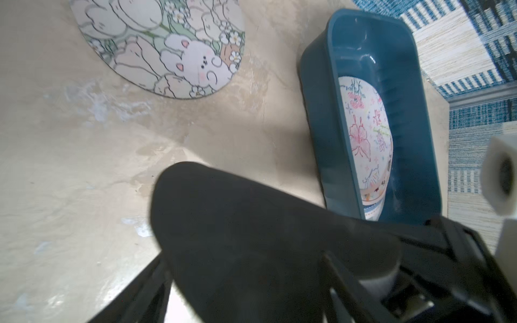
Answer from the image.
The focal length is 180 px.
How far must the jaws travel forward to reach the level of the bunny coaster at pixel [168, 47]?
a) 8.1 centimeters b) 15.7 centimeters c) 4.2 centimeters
b
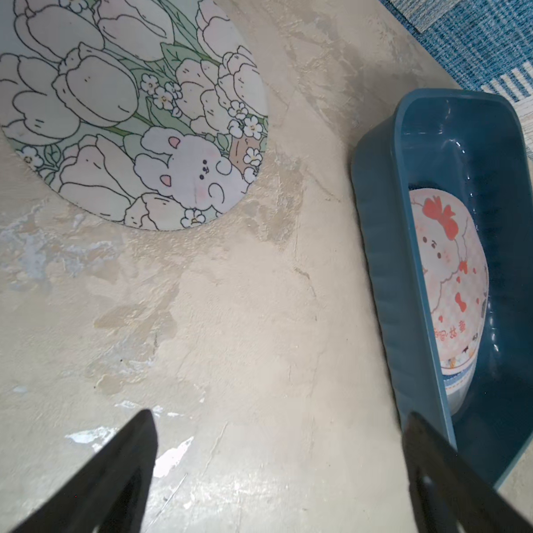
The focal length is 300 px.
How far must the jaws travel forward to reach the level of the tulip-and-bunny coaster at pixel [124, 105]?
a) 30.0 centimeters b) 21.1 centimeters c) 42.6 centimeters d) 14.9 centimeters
d
